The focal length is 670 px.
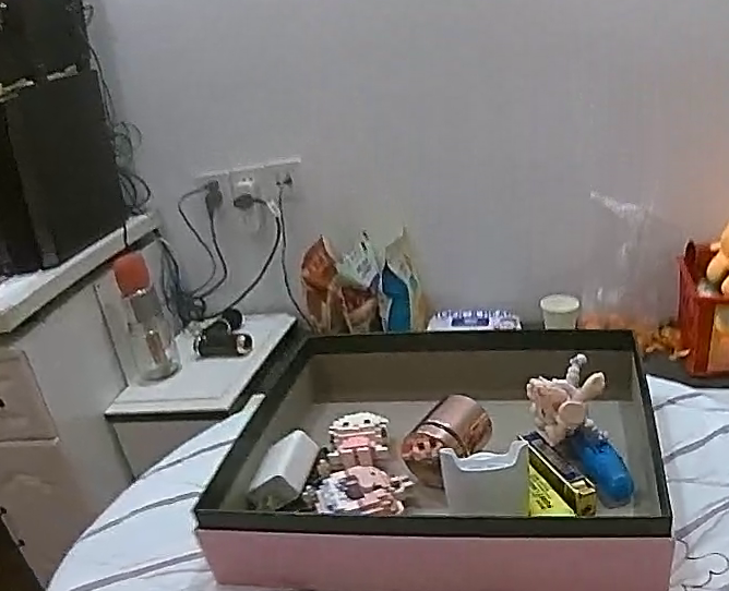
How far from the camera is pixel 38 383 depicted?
1132mm

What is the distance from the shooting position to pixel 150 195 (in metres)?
1.56

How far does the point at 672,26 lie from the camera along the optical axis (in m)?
1.13

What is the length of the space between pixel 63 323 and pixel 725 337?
48.44 inches

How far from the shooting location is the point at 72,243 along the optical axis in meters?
1.31

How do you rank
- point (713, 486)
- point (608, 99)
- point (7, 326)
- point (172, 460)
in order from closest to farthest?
point (713, 486) → point (172, 460) → point (7, 326) → point (608, 99)

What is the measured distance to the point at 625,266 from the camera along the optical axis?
1.21 m

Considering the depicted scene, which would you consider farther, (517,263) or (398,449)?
(517,263)

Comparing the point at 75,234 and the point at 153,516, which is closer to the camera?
the point at 153,516

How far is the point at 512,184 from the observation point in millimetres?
1325

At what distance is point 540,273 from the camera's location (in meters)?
1.37

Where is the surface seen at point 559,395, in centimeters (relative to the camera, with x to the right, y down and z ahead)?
(12.8, 6.4, 42.6)

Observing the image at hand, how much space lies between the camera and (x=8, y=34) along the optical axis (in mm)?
1165

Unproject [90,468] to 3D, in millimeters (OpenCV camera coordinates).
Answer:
(-561, 314, 1247)

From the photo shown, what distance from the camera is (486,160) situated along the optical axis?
1322 mm

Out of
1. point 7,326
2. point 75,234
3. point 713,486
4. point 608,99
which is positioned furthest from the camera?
point 75,234

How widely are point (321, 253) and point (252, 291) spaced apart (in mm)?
239

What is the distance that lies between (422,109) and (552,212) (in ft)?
1.09

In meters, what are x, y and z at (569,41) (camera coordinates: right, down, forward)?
(0.364, -0.505, 1.195)

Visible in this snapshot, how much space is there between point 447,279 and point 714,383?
592 millimetres

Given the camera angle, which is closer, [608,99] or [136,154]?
[608,99]

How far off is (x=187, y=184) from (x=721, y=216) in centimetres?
115.6

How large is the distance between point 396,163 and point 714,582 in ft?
3.76
